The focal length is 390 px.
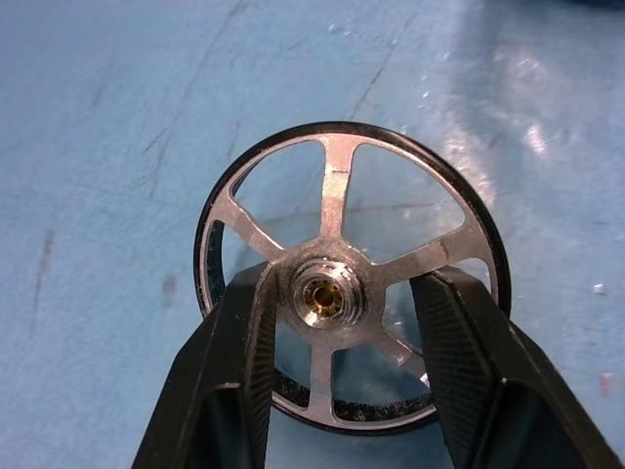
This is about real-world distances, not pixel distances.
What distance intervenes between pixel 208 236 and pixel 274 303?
0.04m

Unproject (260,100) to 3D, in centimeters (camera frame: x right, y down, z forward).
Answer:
(-2.4, -6.4, 17.7)

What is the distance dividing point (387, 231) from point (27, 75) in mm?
229

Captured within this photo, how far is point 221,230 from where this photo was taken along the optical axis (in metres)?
0.13

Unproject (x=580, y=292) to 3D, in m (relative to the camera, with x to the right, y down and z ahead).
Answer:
(0.084, 0.017, 0.119)

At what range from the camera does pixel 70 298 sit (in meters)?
0.16

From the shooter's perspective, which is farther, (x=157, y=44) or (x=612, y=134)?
(x=157, y=44)

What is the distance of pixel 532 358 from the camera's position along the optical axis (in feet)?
0.21

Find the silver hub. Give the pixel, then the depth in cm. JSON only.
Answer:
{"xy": [324, 298], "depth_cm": 10.0}

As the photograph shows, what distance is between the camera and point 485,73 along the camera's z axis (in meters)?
0.16

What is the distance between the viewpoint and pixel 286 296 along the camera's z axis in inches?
3.96

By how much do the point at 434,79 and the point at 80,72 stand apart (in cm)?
18.9

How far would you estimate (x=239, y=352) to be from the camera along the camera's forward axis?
0.218ft

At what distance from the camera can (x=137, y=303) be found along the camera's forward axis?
152 millimetres

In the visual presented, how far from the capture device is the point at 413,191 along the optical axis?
143 millimetres

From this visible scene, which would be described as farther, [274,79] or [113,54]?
[113,54]

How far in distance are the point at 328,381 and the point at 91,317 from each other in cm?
10.5
